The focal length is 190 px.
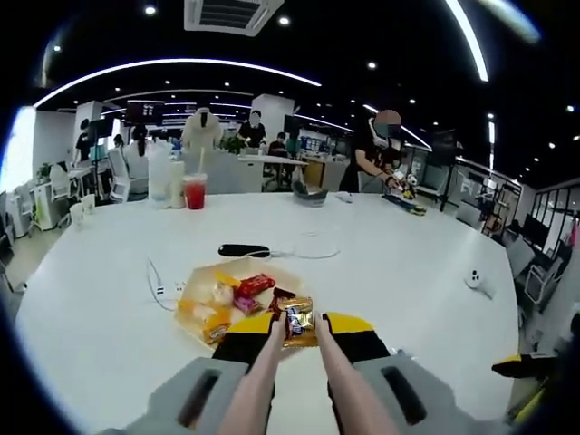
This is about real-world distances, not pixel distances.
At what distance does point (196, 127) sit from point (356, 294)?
2.18 metres

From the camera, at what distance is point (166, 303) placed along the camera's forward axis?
0.25 meters

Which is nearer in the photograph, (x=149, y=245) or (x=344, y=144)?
(x=149, y=245)

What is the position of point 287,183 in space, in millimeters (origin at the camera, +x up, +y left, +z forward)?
(913, 184, 4202)

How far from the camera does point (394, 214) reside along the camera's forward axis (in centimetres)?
95.7

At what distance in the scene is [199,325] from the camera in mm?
206

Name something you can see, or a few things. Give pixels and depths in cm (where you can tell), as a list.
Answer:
- gold-wrapped snack (298, 317): 11.3 cm
- white plug strip (165, 291): 27.1 cm
- shallow tan tray (201, 288): 27.5 cm
- white cable (313, 257)
- round white table (408, 264): 48.2 cm
- red drink cup (193, 192): 60.3 cm

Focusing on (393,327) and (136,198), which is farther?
(136,198)

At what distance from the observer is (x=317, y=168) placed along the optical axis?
4.63 m

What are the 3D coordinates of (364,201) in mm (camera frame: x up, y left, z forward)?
(139, -419, 1110)

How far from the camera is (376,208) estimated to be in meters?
1.00

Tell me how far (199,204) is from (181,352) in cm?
55.4

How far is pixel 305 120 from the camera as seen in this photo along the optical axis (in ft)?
17.54

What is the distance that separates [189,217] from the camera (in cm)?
57.0

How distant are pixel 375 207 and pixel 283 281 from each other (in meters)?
0.87

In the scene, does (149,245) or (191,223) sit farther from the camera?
(191,223)

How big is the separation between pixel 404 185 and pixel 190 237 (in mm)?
1280

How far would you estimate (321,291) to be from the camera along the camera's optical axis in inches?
13.86
